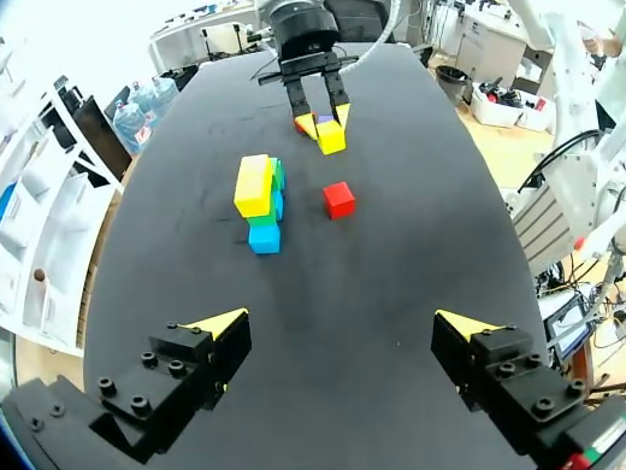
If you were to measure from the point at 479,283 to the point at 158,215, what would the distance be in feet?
1.571

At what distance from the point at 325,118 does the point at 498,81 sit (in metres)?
1.892

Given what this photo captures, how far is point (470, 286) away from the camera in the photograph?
25.8 centimetres

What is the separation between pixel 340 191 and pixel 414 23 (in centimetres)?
282.4

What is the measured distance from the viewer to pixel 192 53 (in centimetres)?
222.8

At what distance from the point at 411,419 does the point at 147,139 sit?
2437 mm

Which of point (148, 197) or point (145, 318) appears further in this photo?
point (148, 197)

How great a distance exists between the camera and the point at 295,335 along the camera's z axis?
260 millimetres

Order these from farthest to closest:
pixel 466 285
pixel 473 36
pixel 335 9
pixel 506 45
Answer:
pixel 473 36 → pixel 506 45 → pixel 335 9 → pixel 466 285

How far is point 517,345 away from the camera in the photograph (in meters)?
0.052

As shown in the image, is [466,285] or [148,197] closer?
[466,285]

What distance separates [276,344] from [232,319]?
0.179 meters

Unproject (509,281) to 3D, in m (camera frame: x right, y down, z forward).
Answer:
(0.250, 0.064, 0.250)

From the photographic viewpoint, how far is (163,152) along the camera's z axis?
44.4 centimetres

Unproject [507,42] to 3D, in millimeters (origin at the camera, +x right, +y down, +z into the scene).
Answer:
(1351, -1376, 999)

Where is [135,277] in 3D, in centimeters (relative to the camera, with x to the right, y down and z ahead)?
(-27.0, 6.7, 31.1)

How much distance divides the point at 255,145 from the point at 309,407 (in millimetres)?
394

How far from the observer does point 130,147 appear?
1.665 metres

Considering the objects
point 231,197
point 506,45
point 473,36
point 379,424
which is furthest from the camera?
point 473,36

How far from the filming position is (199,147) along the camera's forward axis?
0.431m

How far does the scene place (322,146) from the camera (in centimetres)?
31.6

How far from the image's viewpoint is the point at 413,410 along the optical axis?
20.3 cm

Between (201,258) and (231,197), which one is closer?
(201,258)
